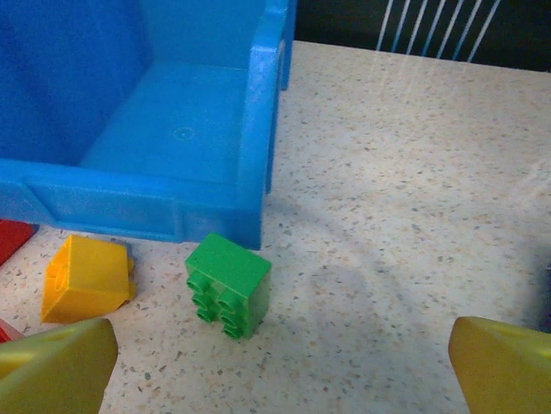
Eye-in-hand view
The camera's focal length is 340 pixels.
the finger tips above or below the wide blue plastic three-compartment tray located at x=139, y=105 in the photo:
below
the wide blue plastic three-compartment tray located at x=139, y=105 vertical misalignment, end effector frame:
2.5 centimeters up
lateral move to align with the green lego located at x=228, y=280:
2.1 centimeters left
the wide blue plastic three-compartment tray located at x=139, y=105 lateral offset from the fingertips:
12.1 centimeters left
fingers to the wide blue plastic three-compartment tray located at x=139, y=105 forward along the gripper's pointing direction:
23.0 centimeters
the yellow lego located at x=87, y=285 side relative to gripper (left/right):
left
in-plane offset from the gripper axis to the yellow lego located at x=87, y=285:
8.9 centimeters left; 2.7 centimeters down
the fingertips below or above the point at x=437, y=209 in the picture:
below
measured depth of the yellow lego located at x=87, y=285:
15.4 centimeters
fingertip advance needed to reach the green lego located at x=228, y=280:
4.1 centimeters
